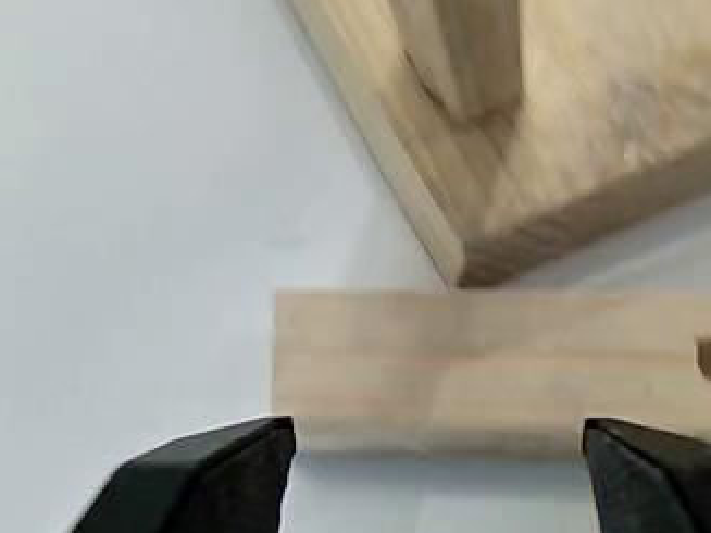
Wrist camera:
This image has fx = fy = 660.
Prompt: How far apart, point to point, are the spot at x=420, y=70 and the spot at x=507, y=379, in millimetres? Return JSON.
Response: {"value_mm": 79}

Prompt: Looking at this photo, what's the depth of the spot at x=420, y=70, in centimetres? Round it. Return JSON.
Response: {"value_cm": 17}

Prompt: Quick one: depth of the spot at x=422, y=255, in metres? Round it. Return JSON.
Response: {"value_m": 0.17}

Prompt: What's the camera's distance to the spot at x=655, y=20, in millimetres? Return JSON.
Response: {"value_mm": 171}

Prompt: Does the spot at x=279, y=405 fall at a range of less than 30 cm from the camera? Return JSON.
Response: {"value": true}

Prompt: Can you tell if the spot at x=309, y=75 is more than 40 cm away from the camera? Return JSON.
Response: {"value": false}

